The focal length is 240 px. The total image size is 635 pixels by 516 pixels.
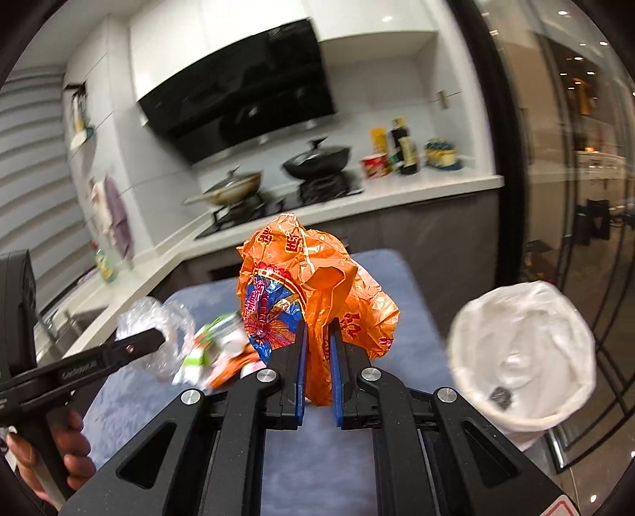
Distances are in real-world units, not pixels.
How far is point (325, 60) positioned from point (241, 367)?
1.33 meters

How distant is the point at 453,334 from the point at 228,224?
99.9cm

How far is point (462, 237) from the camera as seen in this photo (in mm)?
822

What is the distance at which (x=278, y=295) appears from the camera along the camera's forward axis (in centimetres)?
13.5

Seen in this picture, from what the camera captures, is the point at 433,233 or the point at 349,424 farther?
the point at 433,233

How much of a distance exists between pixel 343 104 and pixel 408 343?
125.3cm

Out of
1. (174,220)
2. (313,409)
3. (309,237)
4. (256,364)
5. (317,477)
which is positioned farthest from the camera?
(174,220)

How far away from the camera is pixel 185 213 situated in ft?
3.85

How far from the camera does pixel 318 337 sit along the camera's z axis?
11.4 cm

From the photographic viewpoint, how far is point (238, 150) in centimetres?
122.2

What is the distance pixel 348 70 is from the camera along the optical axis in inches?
39.61

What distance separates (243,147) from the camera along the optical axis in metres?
1.21

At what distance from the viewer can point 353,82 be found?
1039 mm

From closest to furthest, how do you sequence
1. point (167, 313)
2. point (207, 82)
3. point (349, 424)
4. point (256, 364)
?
point (349, 424), point (167, 313), point (256, 364), point (207, 82)

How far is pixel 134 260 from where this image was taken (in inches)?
37.44

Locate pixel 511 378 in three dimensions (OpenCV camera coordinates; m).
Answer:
(0.351, 0.202, 0.311)

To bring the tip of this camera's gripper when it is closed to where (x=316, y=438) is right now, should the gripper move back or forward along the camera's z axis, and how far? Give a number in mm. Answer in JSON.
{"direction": "forward", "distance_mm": 98}

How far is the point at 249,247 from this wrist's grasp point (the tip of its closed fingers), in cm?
7.3

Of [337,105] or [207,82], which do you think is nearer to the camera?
[207,82]

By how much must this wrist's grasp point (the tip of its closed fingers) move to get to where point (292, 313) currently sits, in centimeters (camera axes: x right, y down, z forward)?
(-1.5, -1.2, 0.2)

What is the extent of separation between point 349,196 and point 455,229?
0.42 m

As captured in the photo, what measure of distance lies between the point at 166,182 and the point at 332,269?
1290mm

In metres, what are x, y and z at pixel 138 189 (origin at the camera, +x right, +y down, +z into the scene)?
(-0.799, -0.344, 0.838)

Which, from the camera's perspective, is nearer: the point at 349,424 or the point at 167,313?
the point at 349,424

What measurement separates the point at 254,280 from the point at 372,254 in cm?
47.1

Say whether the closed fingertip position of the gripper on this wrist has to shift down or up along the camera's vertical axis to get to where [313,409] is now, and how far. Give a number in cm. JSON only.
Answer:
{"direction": "down", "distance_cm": 13.6}

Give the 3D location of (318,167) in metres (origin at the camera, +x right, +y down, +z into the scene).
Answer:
(-0.002, -0.397, 0.927)
